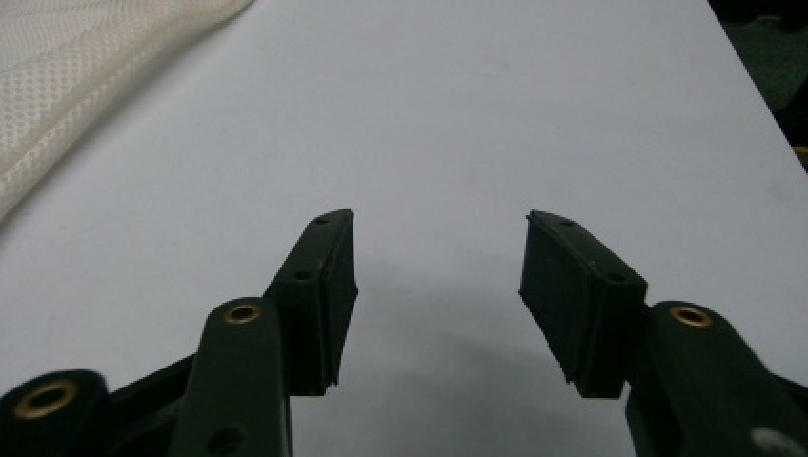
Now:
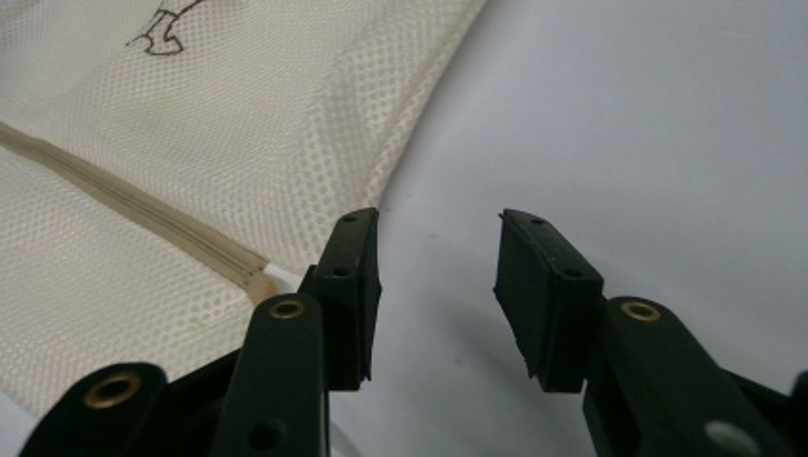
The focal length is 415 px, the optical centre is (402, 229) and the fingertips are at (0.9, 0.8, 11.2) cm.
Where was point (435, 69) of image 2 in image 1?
[94, 94]
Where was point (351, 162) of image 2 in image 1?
out of view
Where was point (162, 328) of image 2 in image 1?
out of view
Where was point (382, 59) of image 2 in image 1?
[35, 80]
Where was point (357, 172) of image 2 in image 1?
out of view
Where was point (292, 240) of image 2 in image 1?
out of view
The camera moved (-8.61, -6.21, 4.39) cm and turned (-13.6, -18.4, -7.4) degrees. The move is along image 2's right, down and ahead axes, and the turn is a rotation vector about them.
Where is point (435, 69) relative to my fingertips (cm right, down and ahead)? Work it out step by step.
In image 1: (94, 94)
Lens distortion: small
Corrected for the turn = (94, 94) rotated by (13.6, 18.4, 7.4) degrees = (268, -23)
Shift in x = 268 - 435 = -167 px
Pixels from centre = 268 - 402 = -134 px
Depth = (focal length × move right - pixels from centre × move ahead) / shift = (415 × (-8.61) - (-134) × 4.39) / (-167) = (-3573.15 - (-588.26)) / (-167) = -2984.89 / (-167) = 17.9 cm
Right of the camera = (x - centre x) × depth / focal length = (435 - 402) × 17.9 / 415 = 1.4 cm
Down from the camera = (y - centre y) × depth / focal length = (69 - 229) × 17.9 / 415 = -6.9 cm
Offset = (right, down, depth) - fingertips = (1.4, -6.9, 17.9) - (0.9, 0.8, 11.2) = (0.5, -7.7, 6.7) cm
Between the fingers? no
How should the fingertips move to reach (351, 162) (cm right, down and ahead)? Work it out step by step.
In image 1: out of view, so can't triangulate
Estimated depth ≈ 15.6 cm
Right of the camera = (x - centre x) × depth / focal length = (351 - 402) × 15.6 / 415 = -1.9 cm
Down from the camera = (y - centre y) × depth / focal length = (162 - 229) × 15.6 / 415 = -2.5 cm
Offset = (right, down, depth) - fingertips = (-1.9, -2.5, 15.6) - (0.9, 0.8, 11.2) = (-2.8, -3.3, 4.4) cm
Between the fingers? no
